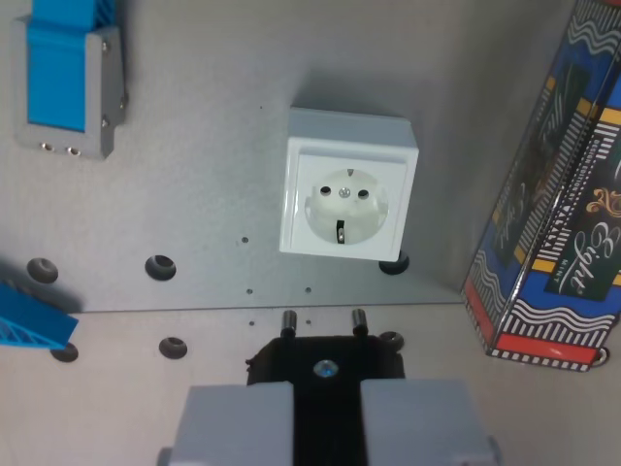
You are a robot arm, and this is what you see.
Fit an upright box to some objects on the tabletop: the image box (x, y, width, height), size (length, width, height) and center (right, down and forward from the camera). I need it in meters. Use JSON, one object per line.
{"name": "white power socket", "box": [279, 108, 139, 153], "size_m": [0.061, 0.059, 0.051], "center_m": [0.017, -0.026, 0.299]}

